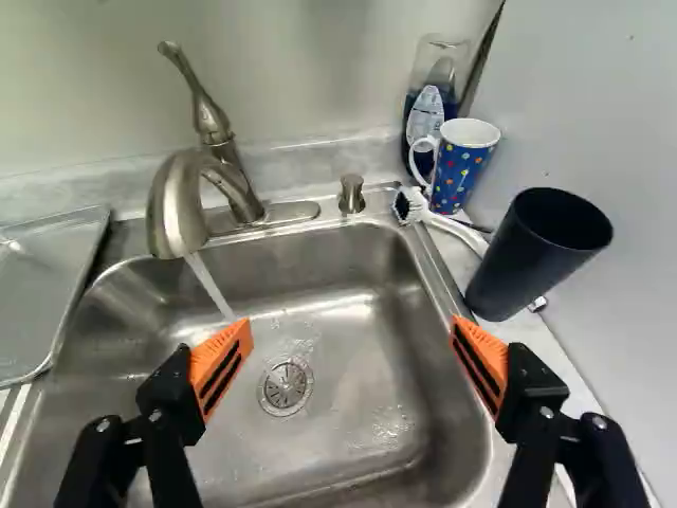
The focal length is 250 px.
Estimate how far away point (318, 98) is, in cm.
44.0
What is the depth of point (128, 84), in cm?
36.3
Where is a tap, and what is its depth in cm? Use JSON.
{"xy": [178, 212], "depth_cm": 21.5}
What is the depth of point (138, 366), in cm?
45.6
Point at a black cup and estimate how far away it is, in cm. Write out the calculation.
Position in the image: (534, 249)
Endpoints: (503, 219), (556, 285)
Apparent span = √((556 - 503)² + (285 - 219)²) = 85 px
True span ≈ 8.7 cm
Distance from the camera = focal length × true span / apparent span = 250 × 8.7 / 85 = 25.6 cm
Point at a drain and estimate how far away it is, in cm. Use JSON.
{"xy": [286, 385], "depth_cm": 51.3}
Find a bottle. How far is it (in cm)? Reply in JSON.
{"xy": [436, 79], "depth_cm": 39.2}
